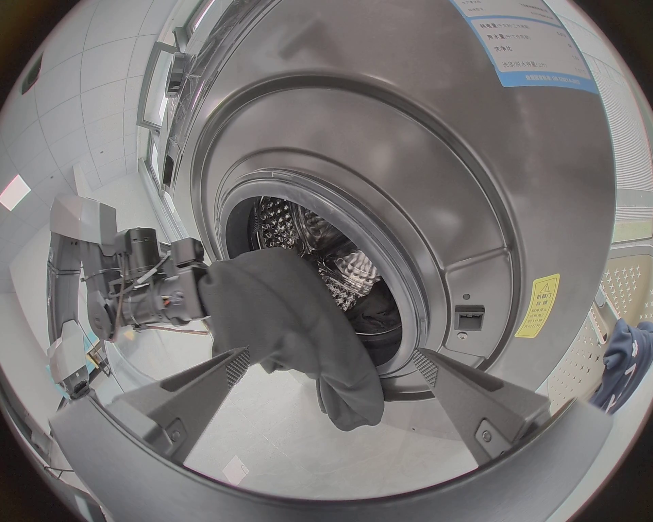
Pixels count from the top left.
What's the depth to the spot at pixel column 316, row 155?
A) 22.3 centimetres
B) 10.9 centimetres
B
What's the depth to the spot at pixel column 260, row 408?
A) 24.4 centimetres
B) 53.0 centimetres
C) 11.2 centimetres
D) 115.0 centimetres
B
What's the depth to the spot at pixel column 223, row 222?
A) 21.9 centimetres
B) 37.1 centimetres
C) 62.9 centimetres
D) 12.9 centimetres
A
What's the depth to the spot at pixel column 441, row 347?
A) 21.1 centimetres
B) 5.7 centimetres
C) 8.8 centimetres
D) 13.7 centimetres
D
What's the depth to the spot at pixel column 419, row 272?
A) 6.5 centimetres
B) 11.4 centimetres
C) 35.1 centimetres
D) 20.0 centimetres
B
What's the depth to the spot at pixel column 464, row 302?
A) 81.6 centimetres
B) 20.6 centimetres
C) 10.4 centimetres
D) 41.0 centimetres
C
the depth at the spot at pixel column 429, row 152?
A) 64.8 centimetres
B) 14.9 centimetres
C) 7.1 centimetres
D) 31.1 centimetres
C
